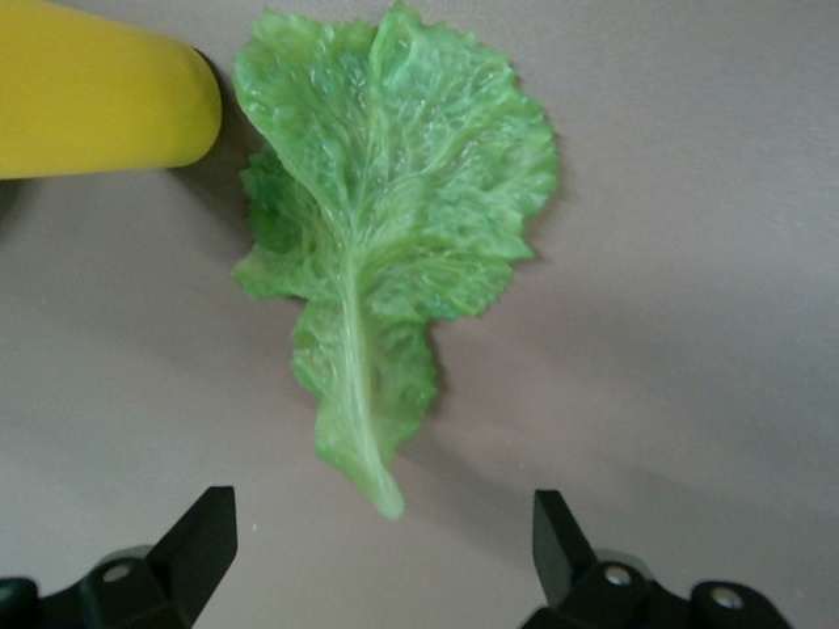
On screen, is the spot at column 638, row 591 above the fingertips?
no
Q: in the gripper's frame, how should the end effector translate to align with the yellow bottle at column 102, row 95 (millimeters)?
82 to the left, 125 up
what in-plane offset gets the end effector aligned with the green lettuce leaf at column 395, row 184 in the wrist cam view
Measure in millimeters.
2 to the right, 103 up
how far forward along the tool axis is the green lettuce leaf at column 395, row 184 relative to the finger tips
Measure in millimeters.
21
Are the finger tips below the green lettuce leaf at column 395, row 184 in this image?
yes
